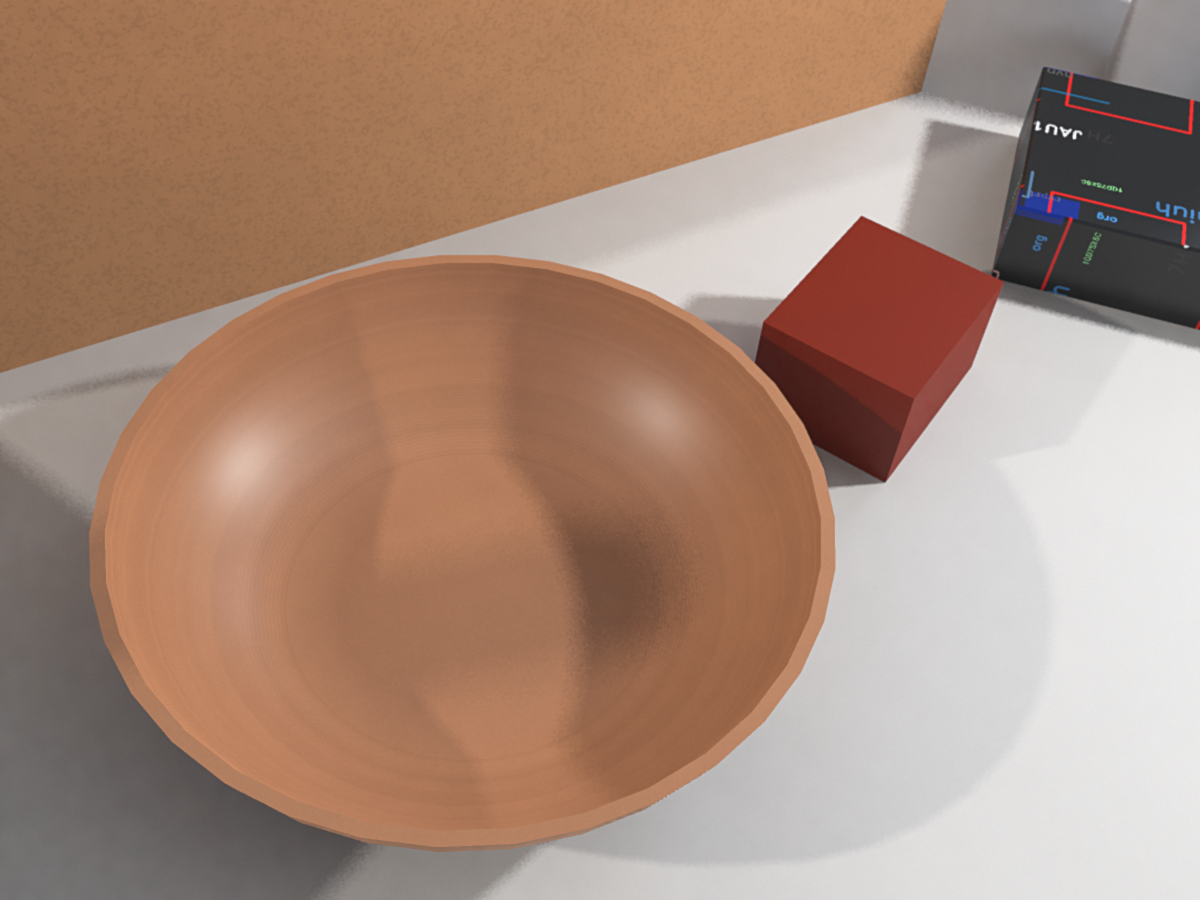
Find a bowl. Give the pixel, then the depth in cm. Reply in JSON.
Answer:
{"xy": [462, 551], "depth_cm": 32.2}

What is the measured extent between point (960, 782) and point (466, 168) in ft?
0.684

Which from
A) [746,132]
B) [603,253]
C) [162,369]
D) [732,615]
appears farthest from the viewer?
[746,132]

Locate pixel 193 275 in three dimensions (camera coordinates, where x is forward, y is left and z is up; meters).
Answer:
(0.364, 0.107, 0.046)

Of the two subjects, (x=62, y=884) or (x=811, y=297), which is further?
(x=811, y=297)

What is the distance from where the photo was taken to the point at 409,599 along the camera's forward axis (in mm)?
313

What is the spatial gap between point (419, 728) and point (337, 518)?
0.060 m

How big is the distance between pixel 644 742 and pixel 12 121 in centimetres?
19.5

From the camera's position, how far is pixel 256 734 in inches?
10.85

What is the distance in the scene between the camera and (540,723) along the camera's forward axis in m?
0.294

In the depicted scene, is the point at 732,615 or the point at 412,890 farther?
the point at 732,615

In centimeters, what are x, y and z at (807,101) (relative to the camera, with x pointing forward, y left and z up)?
(43.6, -6.5, 11.0)

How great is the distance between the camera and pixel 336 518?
32.6 cm

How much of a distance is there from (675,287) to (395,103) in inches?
3.65

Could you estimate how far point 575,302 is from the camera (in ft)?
1.110

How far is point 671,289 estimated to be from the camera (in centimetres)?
39.1

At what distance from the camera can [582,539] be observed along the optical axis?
12.86 inches

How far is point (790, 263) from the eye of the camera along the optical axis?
0.401m
